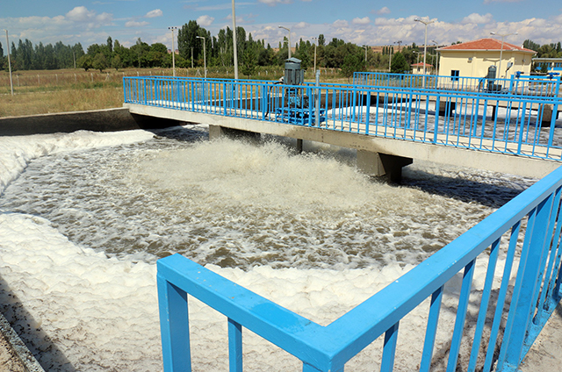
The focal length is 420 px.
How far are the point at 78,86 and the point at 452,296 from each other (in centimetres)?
3176

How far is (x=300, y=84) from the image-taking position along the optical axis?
1214 centimetres

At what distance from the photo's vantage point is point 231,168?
11.3 meters

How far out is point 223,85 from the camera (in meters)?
12.8

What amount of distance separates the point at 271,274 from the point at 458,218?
4.30 m

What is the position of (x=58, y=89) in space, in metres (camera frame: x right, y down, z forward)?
(-15.16, -6.55, 28.89)

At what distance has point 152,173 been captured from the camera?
1099 cm

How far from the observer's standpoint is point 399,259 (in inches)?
251

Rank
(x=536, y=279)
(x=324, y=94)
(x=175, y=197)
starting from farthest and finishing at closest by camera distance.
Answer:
(x=324, y=94) → (x=175, y=197) → (x=536, y=279)

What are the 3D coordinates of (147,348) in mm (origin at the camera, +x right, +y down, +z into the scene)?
(-1268, 1542, 4016)

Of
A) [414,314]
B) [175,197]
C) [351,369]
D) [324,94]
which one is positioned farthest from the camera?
[324,94]

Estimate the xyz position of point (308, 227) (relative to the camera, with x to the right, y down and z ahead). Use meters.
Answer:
(0.49, 0.75, 7.58)

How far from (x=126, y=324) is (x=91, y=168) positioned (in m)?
8.27

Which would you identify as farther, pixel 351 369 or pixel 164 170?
pixel 164 170

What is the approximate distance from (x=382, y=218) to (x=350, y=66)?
4846 centimetres

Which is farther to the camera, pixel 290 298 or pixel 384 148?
pixel 384 148

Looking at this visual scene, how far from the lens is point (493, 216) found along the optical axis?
1469mm

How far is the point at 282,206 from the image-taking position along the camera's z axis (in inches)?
340

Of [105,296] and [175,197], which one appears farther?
[175,197]

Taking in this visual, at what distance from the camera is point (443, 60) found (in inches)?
1732

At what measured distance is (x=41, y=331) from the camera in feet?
14.1

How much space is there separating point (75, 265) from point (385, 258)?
14.5ft

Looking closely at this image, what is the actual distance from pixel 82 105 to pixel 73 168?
27.0 feet
